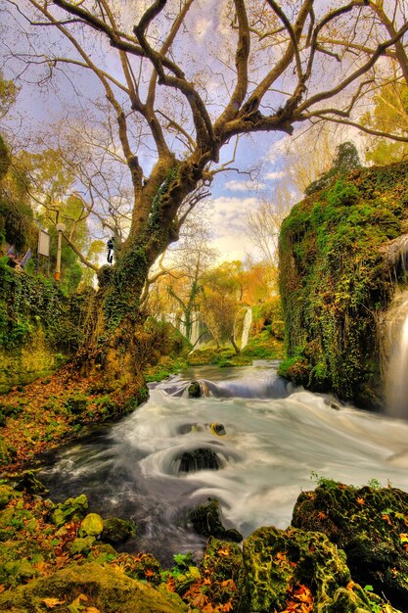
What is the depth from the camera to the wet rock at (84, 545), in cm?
249.2
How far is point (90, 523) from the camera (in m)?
2.830
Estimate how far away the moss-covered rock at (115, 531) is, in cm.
284.2
